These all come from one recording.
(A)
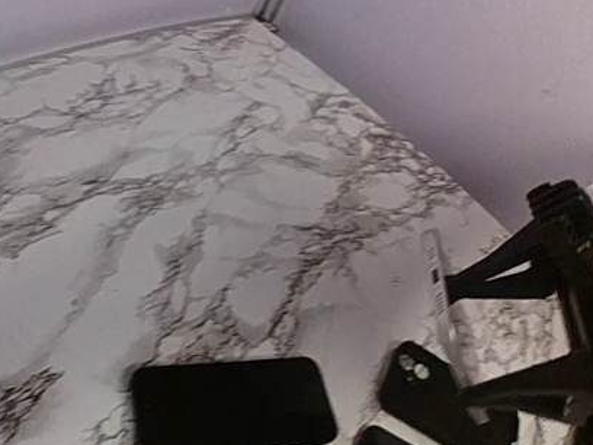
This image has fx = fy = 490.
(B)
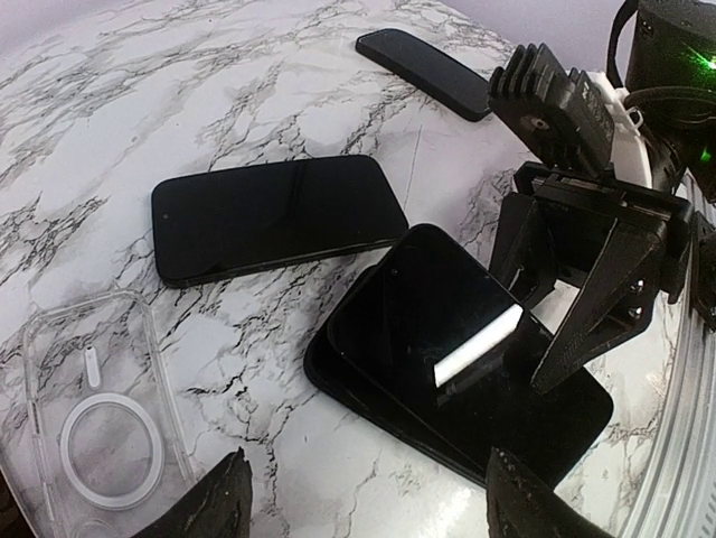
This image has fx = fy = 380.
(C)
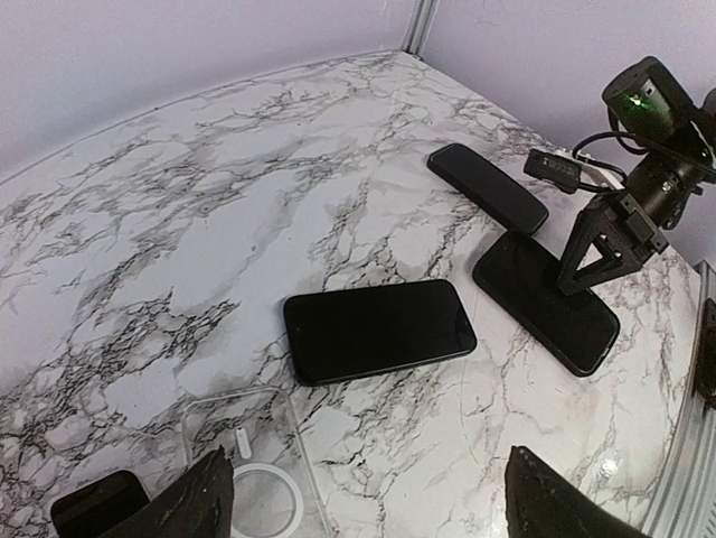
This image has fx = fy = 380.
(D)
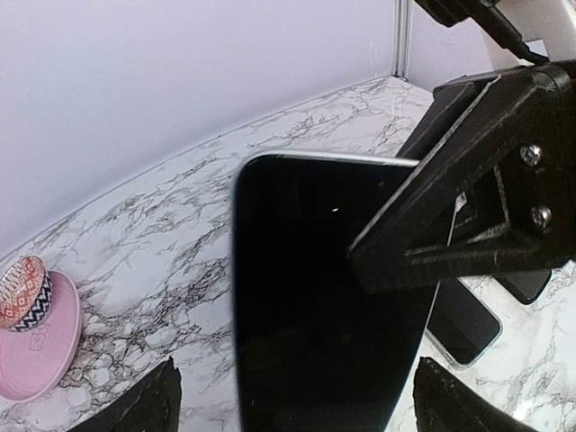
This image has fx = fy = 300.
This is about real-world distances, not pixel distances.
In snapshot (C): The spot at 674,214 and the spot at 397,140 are 13.0 in apart.
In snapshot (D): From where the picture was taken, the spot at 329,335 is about 4.1 in away.
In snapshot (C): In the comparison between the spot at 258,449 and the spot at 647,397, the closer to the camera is the spot at 258,449.
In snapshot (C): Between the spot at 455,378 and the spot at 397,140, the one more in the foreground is the spot at 455,378.
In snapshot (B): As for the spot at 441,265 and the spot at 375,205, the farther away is the spot at 375,205.
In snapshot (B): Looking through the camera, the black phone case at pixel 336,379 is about 6.7 in away.
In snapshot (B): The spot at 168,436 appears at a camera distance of 5.8 in.
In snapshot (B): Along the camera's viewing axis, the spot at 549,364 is 5.6 in out.
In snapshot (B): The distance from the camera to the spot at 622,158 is 6.3 in.
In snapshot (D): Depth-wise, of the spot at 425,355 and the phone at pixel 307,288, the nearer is the phone at pixel 307,288.
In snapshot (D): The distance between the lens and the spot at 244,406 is 4.6 in.
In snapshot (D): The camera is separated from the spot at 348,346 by 4.2 in.
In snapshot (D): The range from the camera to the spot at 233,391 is 10.1 in.
